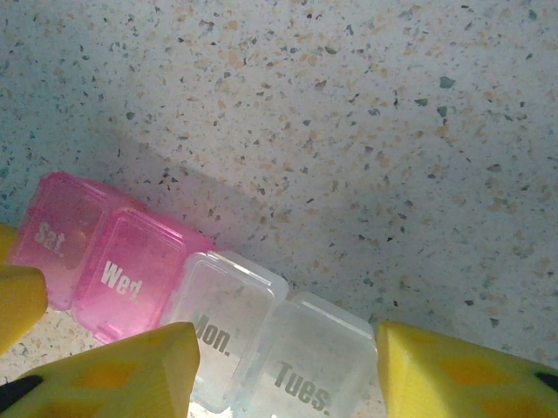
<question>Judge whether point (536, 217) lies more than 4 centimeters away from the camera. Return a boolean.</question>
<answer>true</answer>
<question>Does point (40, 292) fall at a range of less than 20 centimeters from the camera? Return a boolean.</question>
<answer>true</answer>
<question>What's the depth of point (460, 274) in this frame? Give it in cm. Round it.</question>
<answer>approx. 10 centimeters</answer>
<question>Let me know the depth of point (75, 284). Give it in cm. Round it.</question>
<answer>approx. 10 centimeters</answer>
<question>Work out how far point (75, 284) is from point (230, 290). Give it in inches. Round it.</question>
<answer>approx. 2 inches</answer>
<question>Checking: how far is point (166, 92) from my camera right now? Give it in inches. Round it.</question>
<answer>approx. 5 inches</answer>
